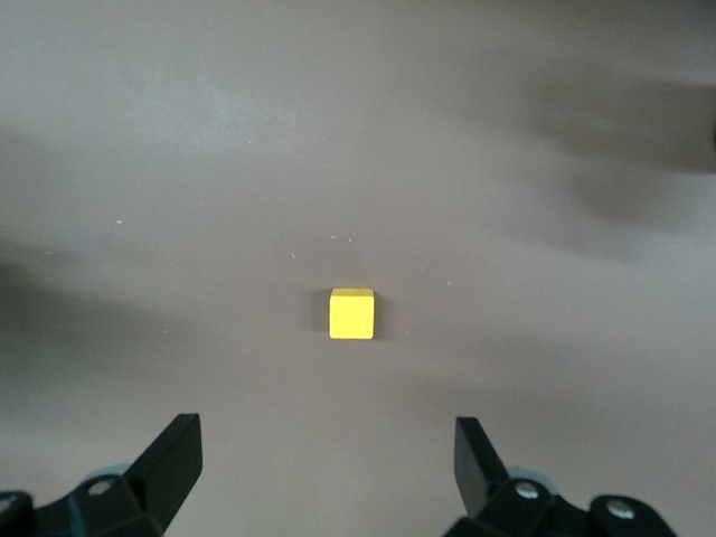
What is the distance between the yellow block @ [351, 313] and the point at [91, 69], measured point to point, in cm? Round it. Roughly 42cm.
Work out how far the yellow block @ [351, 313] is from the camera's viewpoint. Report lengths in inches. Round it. Roughly 19in.
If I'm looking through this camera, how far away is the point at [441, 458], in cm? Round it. Roughly 56cm.
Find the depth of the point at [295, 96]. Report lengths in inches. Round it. Roughly 20in.
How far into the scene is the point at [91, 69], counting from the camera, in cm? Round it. Roughly 50cm.
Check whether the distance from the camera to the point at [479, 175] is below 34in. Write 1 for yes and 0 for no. 1
